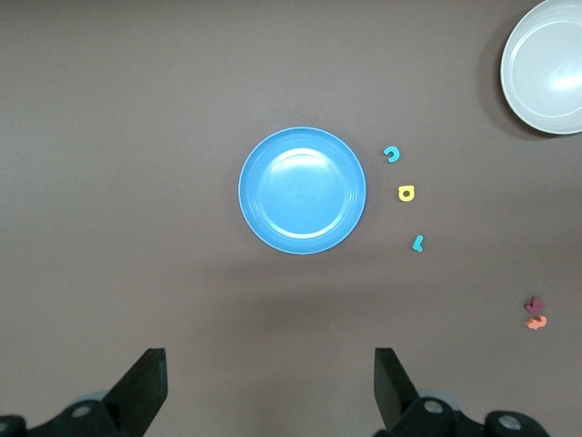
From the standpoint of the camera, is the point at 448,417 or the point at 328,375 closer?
the point at 448,417

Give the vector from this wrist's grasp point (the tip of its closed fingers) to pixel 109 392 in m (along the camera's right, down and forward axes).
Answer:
(-0.050, -0.006, -0.050)

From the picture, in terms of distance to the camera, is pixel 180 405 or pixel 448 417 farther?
pixel 180 405

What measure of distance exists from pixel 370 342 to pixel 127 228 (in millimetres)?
451

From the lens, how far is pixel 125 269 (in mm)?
592

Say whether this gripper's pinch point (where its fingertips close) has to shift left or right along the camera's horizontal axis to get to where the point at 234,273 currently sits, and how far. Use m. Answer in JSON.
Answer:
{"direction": "left", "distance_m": 0.089}

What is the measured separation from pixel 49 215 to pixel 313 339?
48.9 centimetres

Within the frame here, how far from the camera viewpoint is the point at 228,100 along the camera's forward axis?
1.818 feet

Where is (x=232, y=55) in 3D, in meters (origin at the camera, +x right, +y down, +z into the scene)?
(-0.096, -0.259, 0.545)

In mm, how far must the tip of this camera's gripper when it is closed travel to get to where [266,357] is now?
474

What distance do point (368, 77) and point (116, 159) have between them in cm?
42.3

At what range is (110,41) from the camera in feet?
1.794

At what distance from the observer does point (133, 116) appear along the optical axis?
0.561 m

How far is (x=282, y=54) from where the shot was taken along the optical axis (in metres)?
0.543

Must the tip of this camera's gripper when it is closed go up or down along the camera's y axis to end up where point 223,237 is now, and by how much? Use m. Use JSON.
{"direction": "up", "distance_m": 0.038}

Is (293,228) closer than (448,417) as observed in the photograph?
No

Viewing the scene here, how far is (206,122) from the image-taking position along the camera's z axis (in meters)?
0.559

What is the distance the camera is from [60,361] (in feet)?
2.019

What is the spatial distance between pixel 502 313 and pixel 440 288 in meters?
0.115

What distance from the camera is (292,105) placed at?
55.3cm

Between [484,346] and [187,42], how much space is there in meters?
0.694

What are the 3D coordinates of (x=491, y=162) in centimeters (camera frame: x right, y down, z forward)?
(31.5, -9.5, 55.7)

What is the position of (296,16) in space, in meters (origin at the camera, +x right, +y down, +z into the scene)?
(0.003, -0.315, 0.536)

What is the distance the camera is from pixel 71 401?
623mm

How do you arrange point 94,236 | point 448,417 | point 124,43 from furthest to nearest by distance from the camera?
1. point 94,236
2. point 124,43
3. point 448,417

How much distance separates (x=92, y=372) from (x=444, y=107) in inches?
29.23

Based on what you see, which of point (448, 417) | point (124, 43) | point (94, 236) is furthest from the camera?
point (94, 236)
